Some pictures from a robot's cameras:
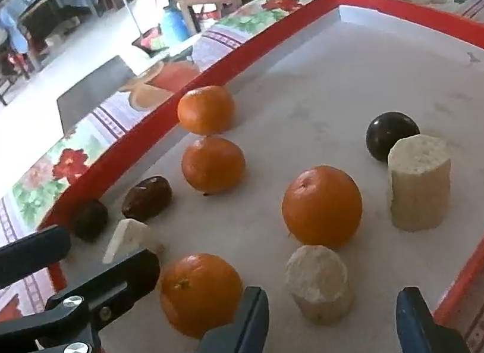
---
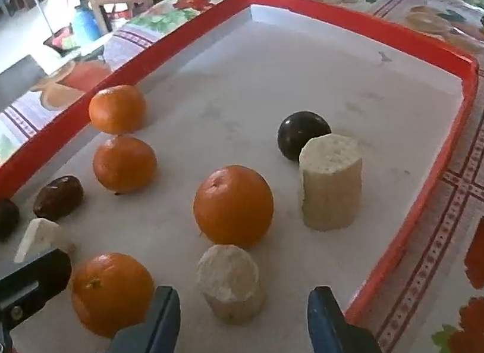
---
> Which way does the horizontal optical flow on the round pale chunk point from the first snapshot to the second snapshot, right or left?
Left
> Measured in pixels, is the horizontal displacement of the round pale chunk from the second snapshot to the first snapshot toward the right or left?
Right
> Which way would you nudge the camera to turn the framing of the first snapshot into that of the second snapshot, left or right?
Right
